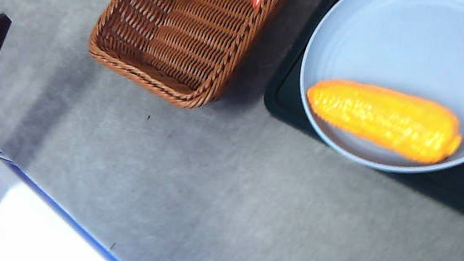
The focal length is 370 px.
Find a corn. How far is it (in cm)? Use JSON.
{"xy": [412, 125], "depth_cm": 30.1}
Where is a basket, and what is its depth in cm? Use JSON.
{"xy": [180, 44], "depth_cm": 45.9}
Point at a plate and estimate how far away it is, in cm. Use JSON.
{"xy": [435, 44], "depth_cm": 35.3}
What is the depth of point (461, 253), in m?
0.30
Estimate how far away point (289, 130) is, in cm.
38.8
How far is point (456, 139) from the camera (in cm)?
29.4
